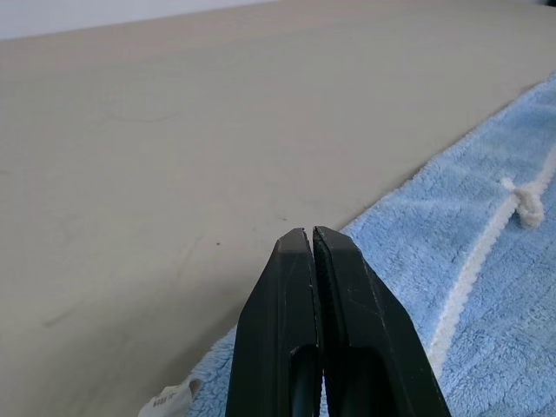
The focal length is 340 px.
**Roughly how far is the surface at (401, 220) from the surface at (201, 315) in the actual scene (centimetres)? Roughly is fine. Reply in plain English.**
Going straight from the surface at (401, 220) to the surface at (201, 315) covers 10 cm.

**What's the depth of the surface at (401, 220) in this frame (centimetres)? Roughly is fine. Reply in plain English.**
In this image, the depth of the surface at (401, 220) is roughly 16 cm.

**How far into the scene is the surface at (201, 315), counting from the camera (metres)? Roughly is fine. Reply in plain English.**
Seen from the camera, the surface at (201, 315) lies at a depth of 0.14 m.

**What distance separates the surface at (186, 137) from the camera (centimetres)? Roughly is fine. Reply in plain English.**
The depth of the surface at (186, 137) is 24 cm.

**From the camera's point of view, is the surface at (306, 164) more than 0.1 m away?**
yes

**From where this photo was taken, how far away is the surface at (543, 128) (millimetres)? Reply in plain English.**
The camera is separated from the surface at (543, 128) by 245 mm.

